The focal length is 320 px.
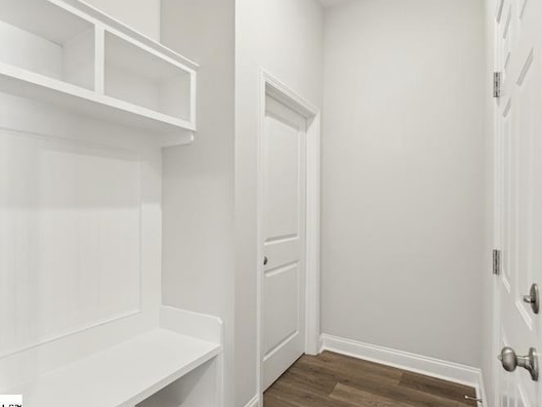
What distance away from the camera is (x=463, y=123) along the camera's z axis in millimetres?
2196

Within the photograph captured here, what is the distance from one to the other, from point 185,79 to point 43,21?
2.20ft

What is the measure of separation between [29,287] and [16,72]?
858mm

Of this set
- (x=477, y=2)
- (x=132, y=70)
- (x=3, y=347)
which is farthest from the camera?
(x=477, y=2)

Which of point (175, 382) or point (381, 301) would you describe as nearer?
point (175, 382)

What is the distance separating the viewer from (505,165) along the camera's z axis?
4.17 ft

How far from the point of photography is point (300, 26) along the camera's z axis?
2340 mm

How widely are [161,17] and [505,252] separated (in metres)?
2.21

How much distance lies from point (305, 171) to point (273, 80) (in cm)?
87

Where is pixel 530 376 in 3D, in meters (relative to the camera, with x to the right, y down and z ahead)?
(0.63, 0.42, 0.76)

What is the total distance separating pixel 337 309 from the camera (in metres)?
2.67

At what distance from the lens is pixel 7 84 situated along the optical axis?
1.13 metres

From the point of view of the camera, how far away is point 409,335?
93.7 inches

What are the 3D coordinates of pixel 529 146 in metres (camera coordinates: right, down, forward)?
(0.67, -0.15, 0.82)

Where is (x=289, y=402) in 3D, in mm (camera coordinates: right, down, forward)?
(118, 1258, 2009)

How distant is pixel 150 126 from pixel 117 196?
41 cm

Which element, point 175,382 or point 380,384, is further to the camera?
point 380,384

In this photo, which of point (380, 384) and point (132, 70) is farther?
point (380, 384)

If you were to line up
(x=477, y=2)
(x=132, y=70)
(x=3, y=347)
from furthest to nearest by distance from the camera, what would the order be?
(x=477, y=2)
(x=132, y=70)
(x=3, y=347)

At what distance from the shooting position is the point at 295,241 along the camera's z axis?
2522 millimetres

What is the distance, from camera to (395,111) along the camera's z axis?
7.97 feet

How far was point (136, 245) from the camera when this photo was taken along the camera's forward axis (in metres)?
1.80

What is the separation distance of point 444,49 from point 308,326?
2.36 meters
